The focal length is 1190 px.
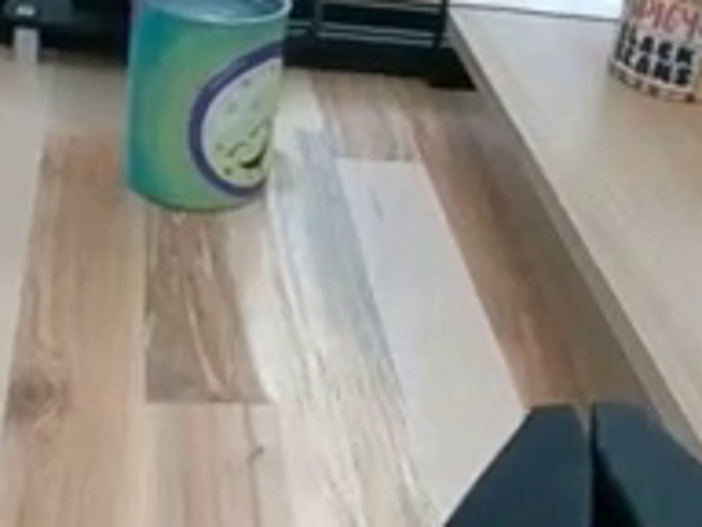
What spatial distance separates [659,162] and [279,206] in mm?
170

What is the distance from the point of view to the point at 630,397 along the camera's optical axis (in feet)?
1.426

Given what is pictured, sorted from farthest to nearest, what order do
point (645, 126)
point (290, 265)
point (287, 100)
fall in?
point (287, 100) > point (645, 126) > point (290, 265)

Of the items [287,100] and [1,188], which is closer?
[1,188]

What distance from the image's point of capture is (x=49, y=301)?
44.4cm

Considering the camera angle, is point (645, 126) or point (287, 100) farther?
point (287, 100)

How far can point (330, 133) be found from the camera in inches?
23.44

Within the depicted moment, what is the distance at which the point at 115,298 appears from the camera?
0.451 meters

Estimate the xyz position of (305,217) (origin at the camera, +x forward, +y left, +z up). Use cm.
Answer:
(52.1, 1.9, 2.0)

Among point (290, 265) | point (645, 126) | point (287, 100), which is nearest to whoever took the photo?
point (290, 265)

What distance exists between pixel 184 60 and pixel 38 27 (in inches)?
6.70

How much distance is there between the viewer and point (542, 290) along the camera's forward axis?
0.495 metres

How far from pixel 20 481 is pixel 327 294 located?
0.150 meters

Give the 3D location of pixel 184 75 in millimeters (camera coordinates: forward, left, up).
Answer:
(482, 66, 76)

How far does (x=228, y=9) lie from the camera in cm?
49.8

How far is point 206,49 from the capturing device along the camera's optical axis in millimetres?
475

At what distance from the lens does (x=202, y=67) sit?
479 mm

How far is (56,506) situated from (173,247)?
0.152 metres

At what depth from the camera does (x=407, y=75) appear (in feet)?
2.208

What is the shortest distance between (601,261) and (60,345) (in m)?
0.198

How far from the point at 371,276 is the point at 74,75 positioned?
0.222 meters

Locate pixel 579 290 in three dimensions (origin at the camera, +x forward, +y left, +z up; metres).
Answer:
(0.500, -0.099, -0.012)
